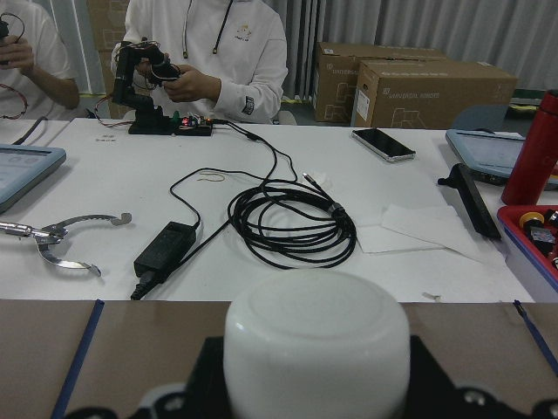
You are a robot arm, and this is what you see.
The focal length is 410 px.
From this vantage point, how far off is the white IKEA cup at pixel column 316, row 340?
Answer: Roughly 113 mm
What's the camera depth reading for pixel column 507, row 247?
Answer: Roughly 672 mm
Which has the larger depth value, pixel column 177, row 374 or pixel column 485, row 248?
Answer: Pixel column 485, row 248
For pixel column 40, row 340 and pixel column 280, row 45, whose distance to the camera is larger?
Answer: Pixel column 280, row 45
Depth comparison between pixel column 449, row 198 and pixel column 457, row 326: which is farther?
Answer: Pixel column 449, row 198
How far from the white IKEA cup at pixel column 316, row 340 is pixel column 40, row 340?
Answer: Roughly 396 mm
